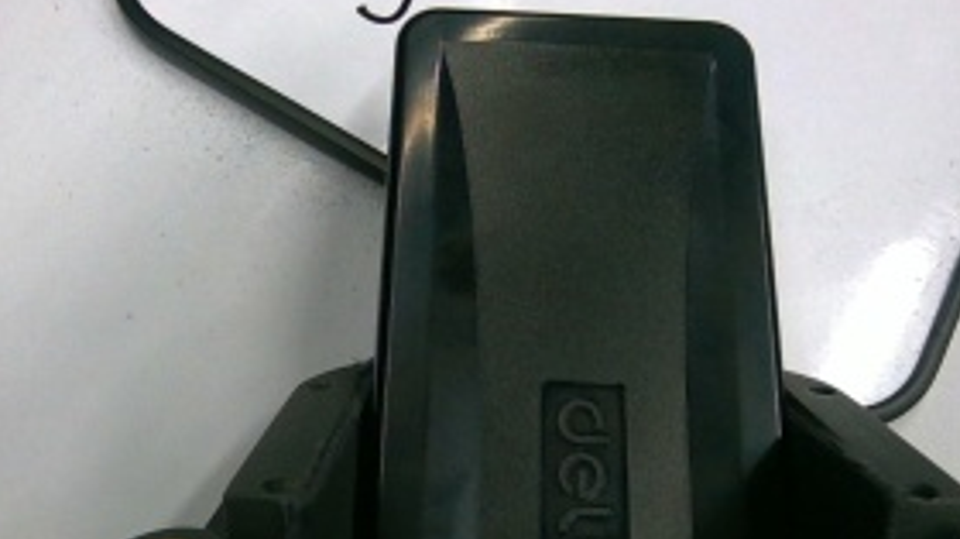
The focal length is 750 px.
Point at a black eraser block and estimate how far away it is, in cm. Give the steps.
Location: (567, 389)
Opposite edges: (378, 398), (776, 398)
Span in the image = 776 - 378 = 398 px
True span ~ 4.4 cm
Depth = focal length * true span / span in the image = 750 * 4.4 / 398 = 8.3 cm
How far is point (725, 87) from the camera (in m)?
0.090
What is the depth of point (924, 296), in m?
0.131
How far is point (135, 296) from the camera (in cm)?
12.2
